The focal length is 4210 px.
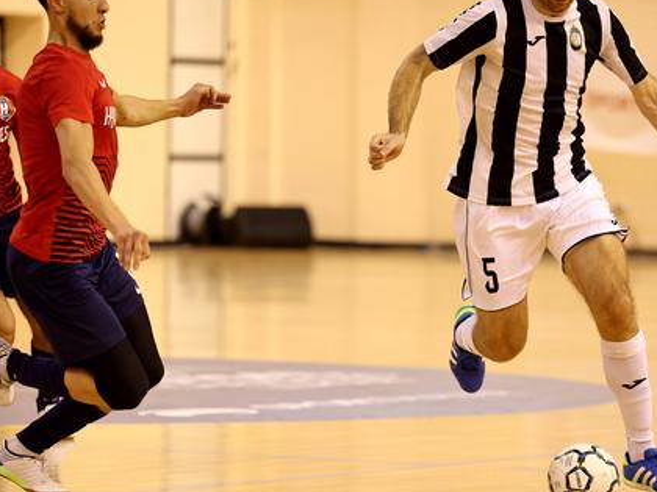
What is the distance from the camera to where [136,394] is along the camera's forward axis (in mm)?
16901

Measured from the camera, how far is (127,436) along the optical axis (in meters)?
21.9

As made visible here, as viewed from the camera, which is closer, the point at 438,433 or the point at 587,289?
the point at 587,289

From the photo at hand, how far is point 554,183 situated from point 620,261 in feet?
2.30

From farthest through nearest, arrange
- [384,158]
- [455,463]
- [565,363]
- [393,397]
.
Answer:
[565,363], [393,397], [455,463], [384,158]

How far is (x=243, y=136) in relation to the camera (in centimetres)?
6752

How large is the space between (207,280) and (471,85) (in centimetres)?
3133

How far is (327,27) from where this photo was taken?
6637 centimetres

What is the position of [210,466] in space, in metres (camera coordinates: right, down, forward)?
(-0.55, 1.04, 19.76)

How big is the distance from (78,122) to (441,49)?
2157 millimetres

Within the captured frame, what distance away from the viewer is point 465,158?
18.4 metres

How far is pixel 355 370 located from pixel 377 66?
3601 centimetres

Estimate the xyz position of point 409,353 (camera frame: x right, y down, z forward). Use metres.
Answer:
(0.62, 0.83, 32.47)

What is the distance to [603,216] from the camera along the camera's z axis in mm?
17879

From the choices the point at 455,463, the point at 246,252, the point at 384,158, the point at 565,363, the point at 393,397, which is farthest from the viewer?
the point at 246,252

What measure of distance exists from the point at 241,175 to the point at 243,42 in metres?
2.25

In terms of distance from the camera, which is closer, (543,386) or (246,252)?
(543,386)

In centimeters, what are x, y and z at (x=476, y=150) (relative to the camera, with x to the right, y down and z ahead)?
(64, -42, 1835)

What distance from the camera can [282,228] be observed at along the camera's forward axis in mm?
65136

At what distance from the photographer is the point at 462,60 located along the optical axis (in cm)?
1806

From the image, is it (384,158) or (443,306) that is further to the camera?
(443,306)

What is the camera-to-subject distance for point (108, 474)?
1922 cm

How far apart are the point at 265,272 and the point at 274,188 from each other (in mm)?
14336
